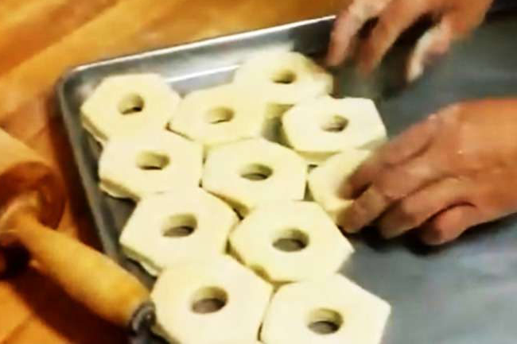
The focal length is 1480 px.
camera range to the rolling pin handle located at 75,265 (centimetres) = 98.9
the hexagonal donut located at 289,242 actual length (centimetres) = 9.0
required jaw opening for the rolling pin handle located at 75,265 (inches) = 1.2
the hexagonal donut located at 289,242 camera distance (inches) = 43.7
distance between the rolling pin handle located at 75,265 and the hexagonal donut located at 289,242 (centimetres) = 18.8
